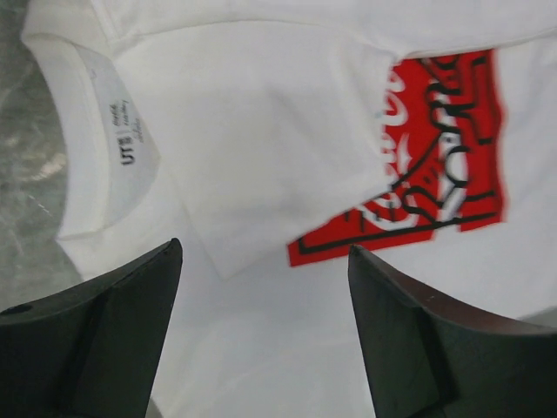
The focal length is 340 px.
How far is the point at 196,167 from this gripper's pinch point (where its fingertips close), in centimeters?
15.3

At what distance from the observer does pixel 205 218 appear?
0.284 m

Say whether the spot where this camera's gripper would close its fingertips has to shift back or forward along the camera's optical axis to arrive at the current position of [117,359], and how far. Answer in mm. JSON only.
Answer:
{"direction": "back", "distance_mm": 58}

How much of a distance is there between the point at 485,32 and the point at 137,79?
0.350 m

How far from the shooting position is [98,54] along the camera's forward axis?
0.256 m

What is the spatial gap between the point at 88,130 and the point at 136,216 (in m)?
0.074

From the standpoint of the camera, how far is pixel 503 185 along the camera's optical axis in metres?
0.371

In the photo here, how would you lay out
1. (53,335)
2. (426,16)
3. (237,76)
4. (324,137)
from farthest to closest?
(426,16), (324,137), (237,76), (53,335)

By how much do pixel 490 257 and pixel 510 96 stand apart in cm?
17.7

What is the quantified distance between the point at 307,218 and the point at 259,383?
156 millimetres

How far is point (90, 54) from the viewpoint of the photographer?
255mm

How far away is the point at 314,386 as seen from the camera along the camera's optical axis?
323 mm

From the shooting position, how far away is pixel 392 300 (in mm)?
91

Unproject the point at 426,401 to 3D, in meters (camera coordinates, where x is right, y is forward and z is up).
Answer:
(0.032, 0.072, -0.041)

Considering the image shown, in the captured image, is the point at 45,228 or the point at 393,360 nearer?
the point at 393,360

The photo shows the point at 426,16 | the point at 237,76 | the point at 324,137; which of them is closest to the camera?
the point at 237,76

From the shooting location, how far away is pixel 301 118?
300 millimetres

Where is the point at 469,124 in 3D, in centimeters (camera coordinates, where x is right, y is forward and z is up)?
(20.1, 35.3, 9.0)

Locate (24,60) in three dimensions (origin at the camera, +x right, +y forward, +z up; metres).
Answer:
(-0.183, 0.244, 0.109)

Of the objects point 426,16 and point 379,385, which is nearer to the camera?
point 379,385

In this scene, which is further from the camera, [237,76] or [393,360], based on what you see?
[237,76]

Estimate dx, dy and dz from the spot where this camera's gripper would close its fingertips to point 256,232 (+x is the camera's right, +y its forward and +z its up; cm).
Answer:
(-1.2, 14.9, -0.1)

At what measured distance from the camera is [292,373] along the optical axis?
31.5 centimetres

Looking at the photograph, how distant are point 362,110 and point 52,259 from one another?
0.289m

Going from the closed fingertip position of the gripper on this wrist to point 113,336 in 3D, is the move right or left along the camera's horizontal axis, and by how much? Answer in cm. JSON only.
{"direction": "left", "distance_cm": 3.7}

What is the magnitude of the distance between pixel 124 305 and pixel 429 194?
319mm

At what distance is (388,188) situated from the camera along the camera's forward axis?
0.331m
